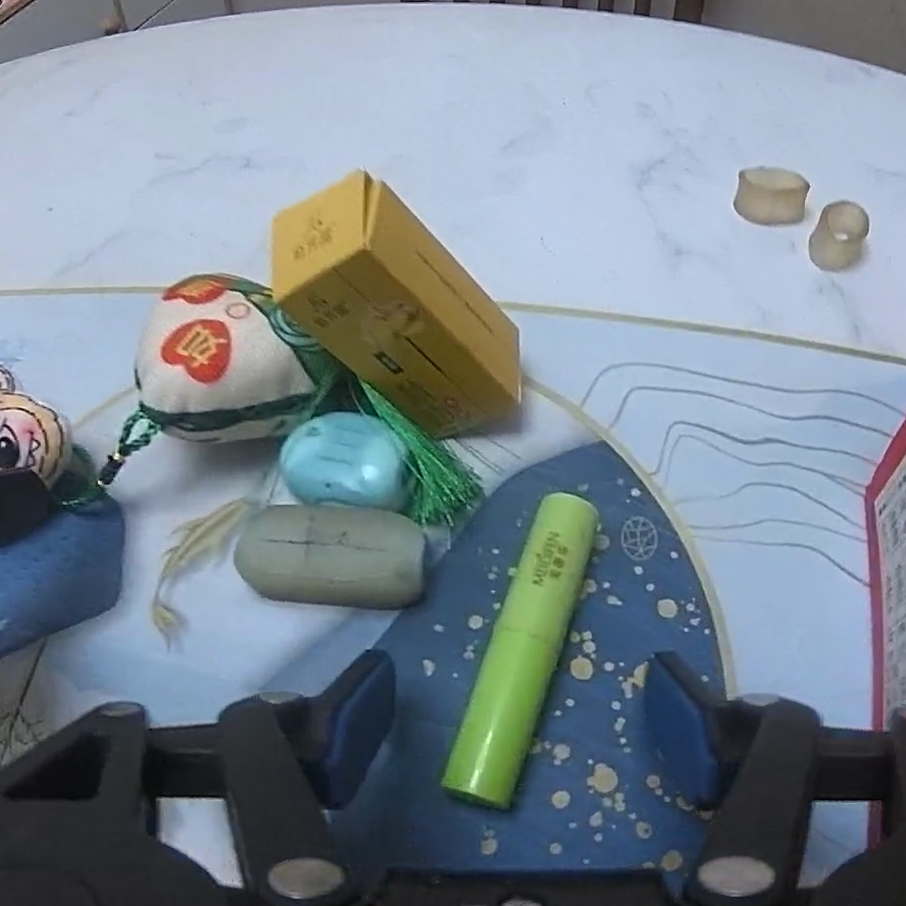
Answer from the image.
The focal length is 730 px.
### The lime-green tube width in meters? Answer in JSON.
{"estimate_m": 0.017}

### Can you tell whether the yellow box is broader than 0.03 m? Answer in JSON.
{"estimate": true}

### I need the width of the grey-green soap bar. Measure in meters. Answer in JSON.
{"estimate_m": 0.026}

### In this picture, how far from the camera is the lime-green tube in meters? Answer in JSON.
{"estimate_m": 0.170}

